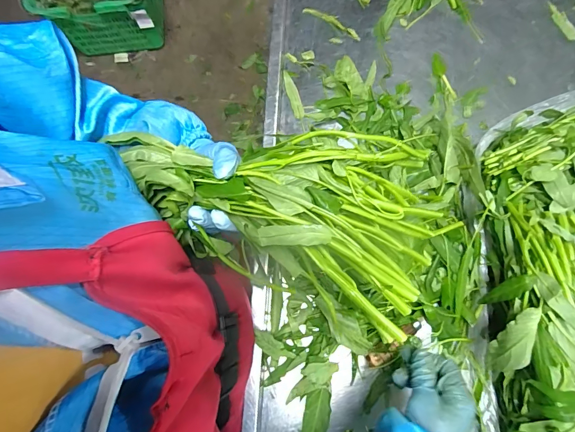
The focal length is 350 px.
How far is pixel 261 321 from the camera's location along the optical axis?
0.528m

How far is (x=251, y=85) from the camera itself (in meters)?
1.416

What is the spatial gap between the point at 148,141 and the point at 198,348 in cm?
20.9

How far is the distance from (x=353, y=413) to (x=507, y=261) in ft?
0.991

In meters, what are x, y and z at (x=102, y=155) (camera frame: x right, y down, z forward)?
(-0.137, -0.045, 0.268)

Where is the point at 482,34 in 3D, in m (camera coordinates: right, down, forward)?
(0.351, -0.325, 0.608)

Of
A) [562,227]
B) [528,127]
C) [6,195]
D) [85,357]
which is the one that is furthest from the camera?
[528,127]

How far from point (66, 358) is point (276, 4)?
605 mm

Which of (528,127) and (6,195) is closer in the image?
(6,195)

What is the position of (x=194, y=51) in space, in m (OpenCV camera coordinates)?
(-0.388, -0.692, 1.494)

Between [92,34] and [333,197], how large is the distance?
4.792ft

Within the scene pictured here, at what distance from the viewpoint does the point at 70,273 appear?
20.7 cm

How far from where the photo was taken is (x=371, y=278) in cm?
30.4

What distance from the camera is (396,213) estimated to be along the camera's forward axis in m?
0.318

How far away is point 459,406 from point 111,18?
5.001 feet

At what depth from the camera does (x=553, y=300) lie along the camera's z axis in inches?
14.71

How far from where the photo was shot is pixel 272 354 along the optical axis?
0.501 metres

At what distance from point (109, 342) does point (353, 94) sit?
522 millimetres

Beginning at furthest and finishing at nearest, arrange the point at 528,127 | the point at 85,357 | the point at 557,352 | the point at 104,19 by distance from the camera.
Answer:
the point at 104,19 → the point at 528,127 → the point at 557,352 → the point at 85,357

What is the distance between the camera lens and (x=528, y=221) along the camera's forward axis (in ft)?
1.399

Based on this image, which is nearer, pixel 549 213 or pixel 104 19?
pixel 549 213

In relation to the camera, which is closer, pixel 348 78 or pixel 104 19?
pixel 348 78

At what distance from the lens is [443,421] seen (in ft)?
1.017
